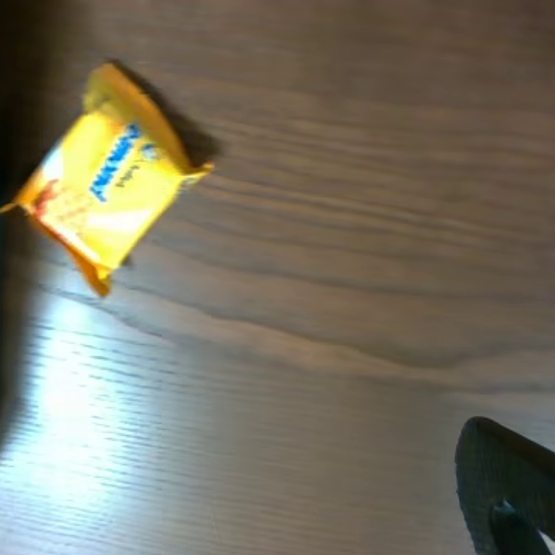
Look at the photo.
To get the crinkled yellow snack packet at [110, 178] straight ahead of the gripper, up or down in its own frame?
Go up.

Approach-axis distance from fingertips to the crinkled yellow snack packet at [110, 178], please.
The crinkled yellow snack packet at [110, 178]: 5 inches.

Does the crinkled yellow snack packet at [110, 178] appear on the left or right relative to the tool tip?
My answer: left.

